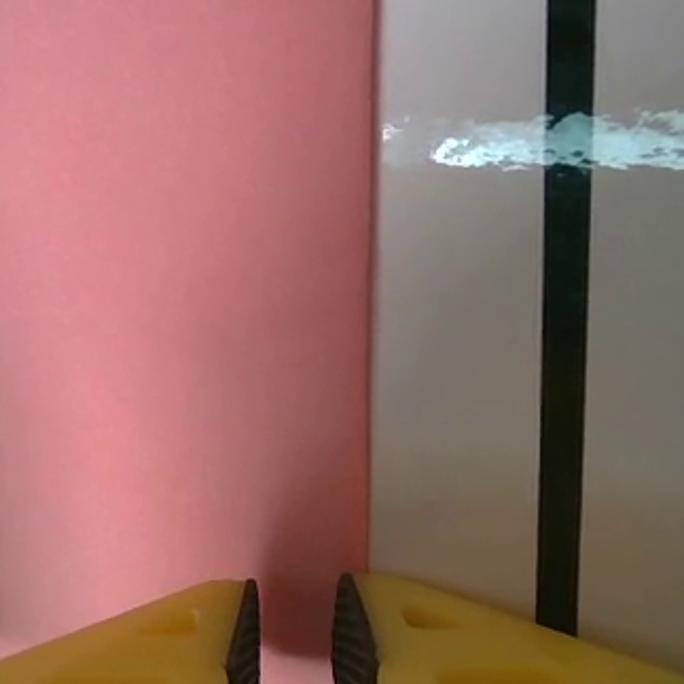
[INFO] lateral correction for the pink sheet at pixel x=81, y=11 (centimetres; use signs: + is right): -2.6
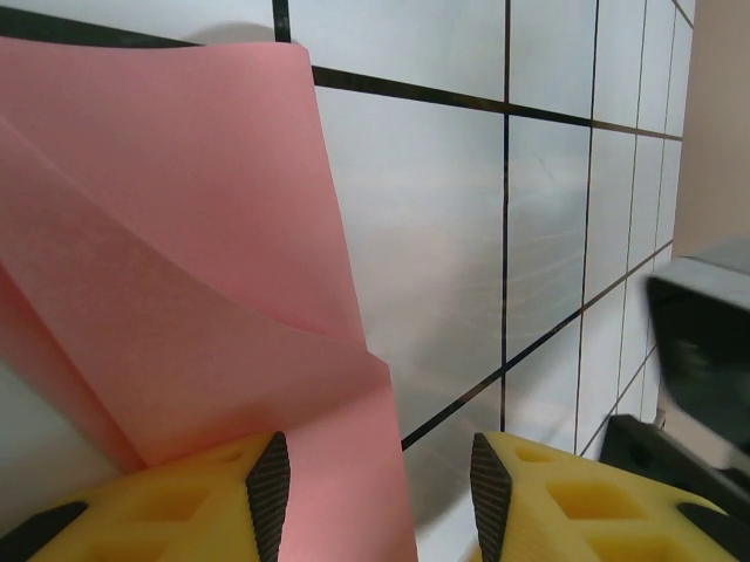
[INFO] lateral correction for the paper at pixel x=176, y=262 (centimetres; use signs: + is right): -3.5
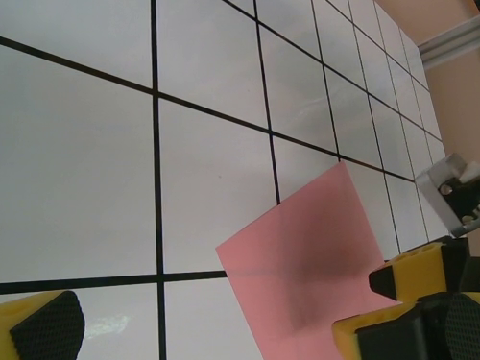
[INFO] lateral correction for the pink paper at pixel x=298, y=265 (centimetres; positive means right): 2.5
